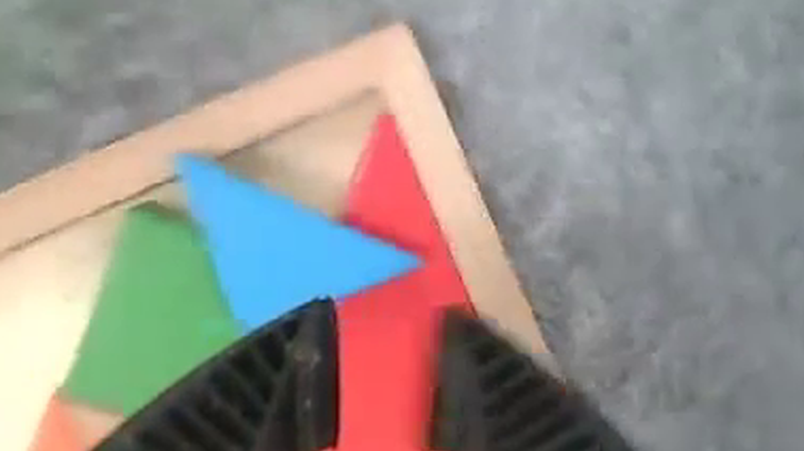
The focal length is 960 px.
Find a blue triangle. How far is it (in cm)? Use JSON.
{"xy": [279, 256], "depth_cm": 17.9}
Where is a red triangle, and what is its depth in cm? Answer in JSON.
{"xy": [388, 322], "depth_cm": 18.7}
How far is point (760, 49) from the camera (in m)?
0.202
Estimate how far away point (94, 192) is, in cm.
18.0
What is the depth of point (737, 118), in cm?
20.3
